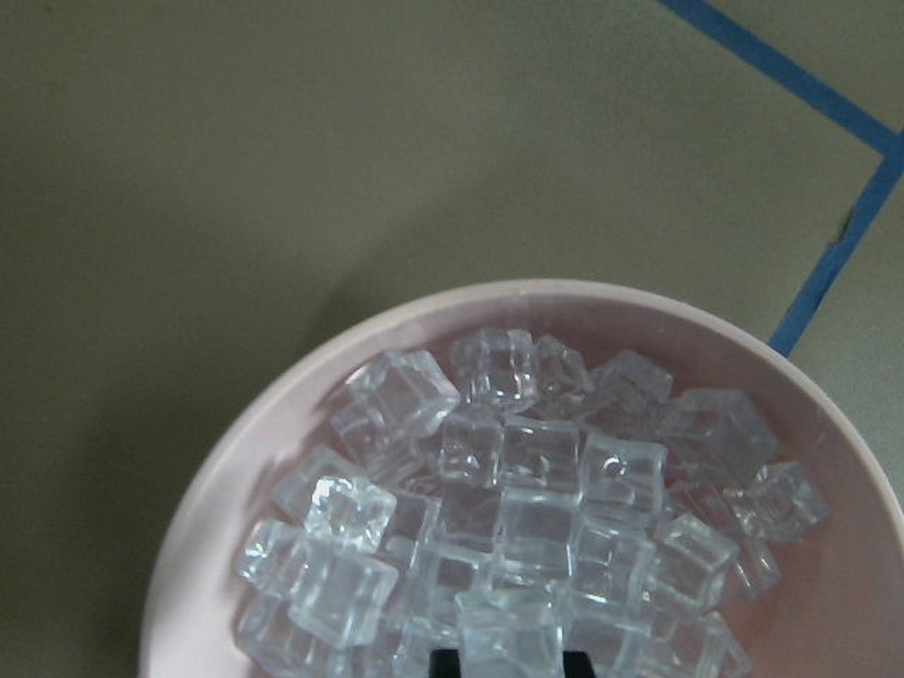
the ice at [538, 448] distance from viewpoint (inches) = 8.0
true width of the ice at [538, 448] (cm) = 2.3
